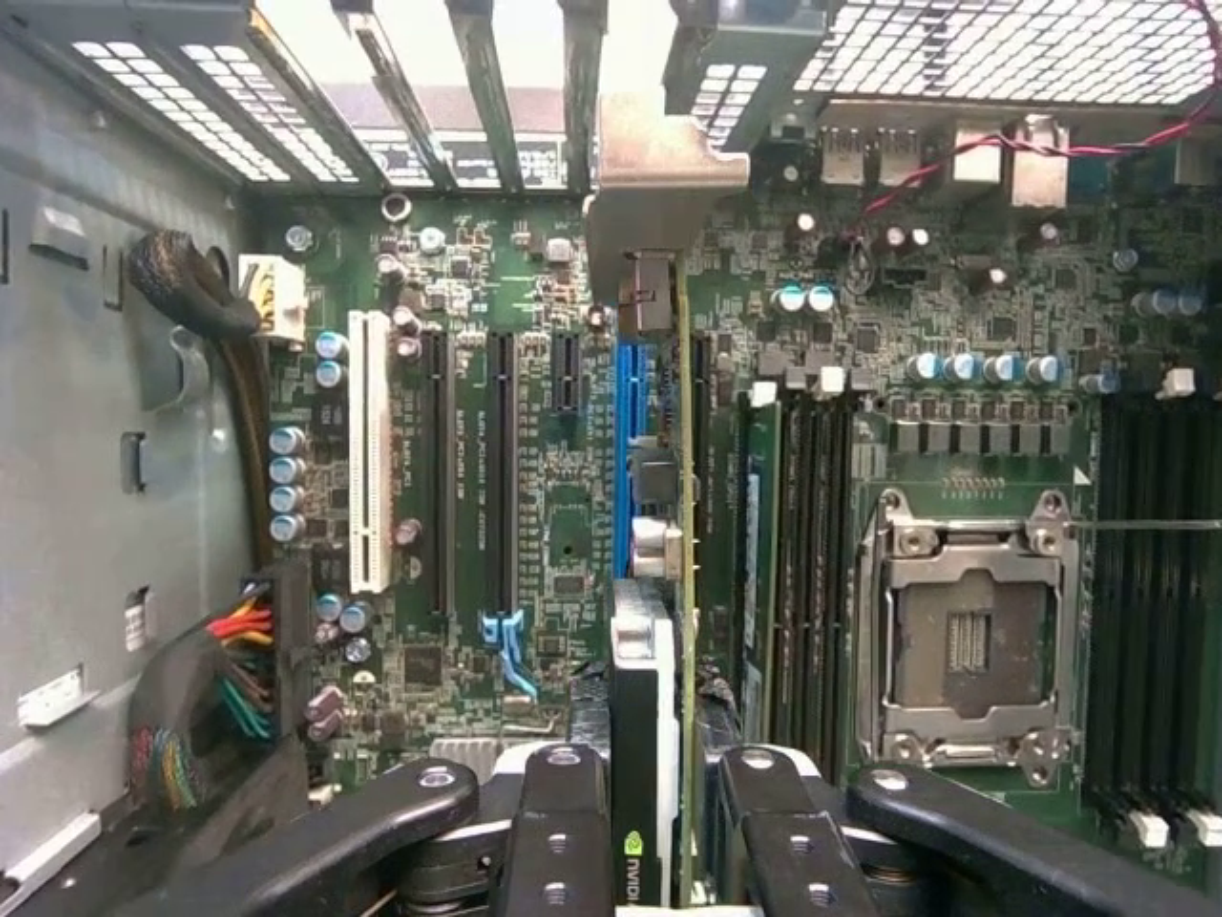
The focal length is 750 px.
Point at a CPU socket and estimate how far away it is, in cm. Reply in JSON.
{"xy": [965, 600], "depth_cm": 25.0}
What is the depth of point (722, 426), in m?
0.24
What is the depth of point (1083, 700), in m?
0.26
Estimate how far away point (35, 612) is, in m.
0.15
